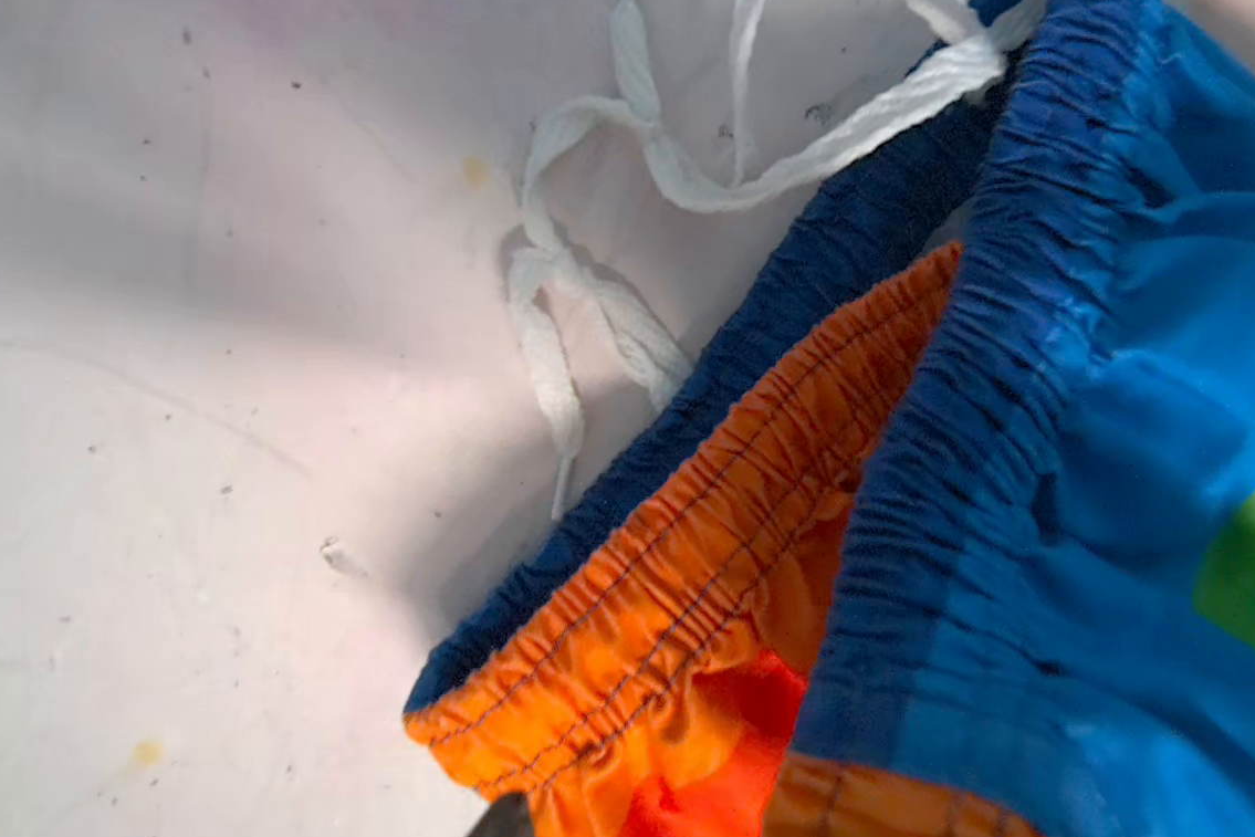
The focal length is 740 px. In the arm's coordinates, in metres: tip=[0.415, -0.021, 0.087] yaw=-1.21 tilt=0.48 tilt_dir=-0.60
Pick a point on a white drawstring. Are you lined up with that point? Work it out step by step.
White drawstring: at (966, 66)
Spot straight below the gripper: (594, 568)
Error right in the picture ~ 0.062 m
Error up in the picture ~ 0.094 m
Picture right, in the arm's axes = (cos(yaw), sin(yaw)) = (cos(-1.21), sin(-1.21)) = (0.353, -0.936)
Picture up, in the arm's axes = (-sin(yaw), cos(yaw)) = (0.936, 0.353)
Move = error right * picture right + error up * picture up = 0.062 * (0.353, -0.936) + 0.094 * (0.936, 0.353) = (0.110, -0.025) m
Target = tip + move = (0.415, -0.021) + (0.110, -0.025) = (0.525, -0.046) m
Distance to move = sqrt(0.110**2 + (-0.025)**2) = 0.113 m
Lined up (within 0.02 m)? 0.113 >= 0.02, so no
